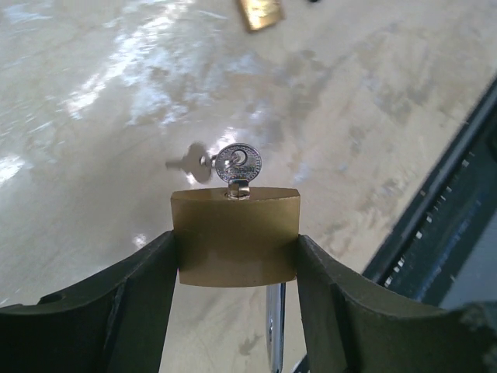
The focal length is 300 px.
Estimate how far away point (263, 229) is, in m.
0.131
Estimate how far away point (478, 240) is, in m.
0.415
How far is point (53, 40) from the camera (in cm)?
17.0
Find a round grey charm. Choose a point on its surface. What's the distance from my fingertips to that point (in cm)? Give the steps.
Where the fingertips would meet: pixel (236, 239), depth ≈ 14.8 cm
Round grey charm: pixel (238, 162), depth ≈ 13.0 cm
Forward = object depth - fingertip depth = 13.0 - 14.8 = -1.8 cm
Right of the fingertips ≈ 0.2 cm
Down from the fingertips ≈ -3.6 cm
Total distance = √(forward² + right² + down²) = √((-1.8)² + 0.2² + (-3.6)²) = 4.0 cm
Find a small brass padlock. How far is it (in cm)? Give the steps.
Location: (237, 232)
Edge pixels: (235, 144), (235, 286)
Apparent size = 286 - 144 = 142 px
Real size ≈ 6.3 cm
Depth = focal length × real size / apparent size = 300 × 6.3 / 142 = 13.3 cm
